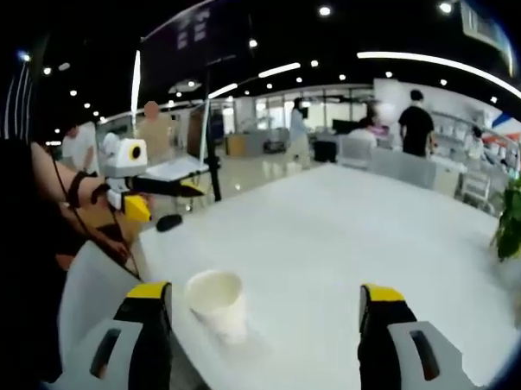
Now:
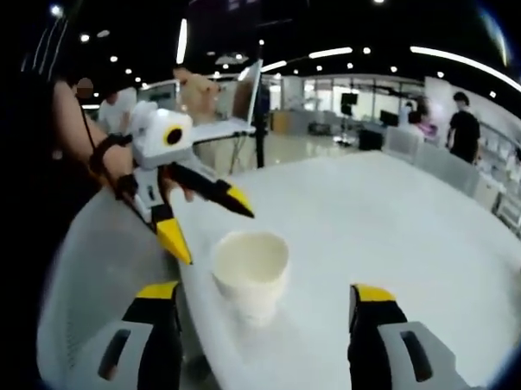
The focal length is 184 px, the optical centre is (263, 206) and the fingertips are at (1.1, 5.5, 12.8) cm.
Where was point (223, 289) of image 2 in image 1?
[199, 317]
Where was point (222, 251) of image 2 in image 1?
[193, 289]
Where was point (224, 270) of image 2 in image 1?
[197, 303]
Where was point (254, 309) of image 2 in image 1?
[227, 329]
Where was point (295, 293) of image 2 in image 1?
[260, 313]
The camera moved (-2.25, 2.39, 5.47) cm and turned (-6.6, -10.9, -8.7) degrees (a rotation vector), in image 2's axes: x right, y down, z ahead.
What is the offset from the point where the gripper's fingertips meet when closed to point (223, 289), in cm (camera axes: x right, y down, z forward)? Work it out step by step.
Same point in image 1: (199, 317)
Lens distortion: too large to triangulate
Depth by eye ≈ 13.7 cm
Right of the camera ≈ -3.3 cm
Down from the camera ≈ 6.8 cm
From the fingertips = (right, down, depth) - fingertips = (-3.3, 6.8, 13.7) - (1.1, 5.5, 12.8) = (-4.4, 1.3, 0.9) cm
Is that point where the fingertips would close? maybe
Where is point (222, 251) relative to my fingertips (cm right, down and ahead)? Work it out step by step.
Same point in image 1: (193, 289)
Lens distortion: too large to triangulate
Depth by eye ≈ 16.5 cm
Right of the camera ≈ -3.9 cm
Down from the camera ≈ 4.2 cm
From the fingertips = (right, down, depth) - fingertips = (-3.9, 4.2, 16.5) - (1.1, 5.5, 12.8) = (-5.0, -1.3, 3.7) cm
Is that point where the fingertips would close? no
